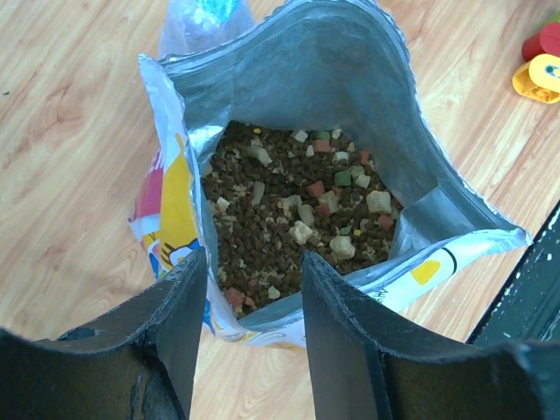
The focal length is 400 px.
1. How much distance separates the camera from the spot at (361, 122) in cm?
33.8 cm
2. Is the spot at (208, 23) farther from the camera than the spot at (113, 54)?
no
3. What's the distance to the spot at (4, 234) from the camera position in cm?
45.4 cm
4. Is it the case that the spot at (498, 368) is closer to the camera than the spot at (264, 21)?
yes
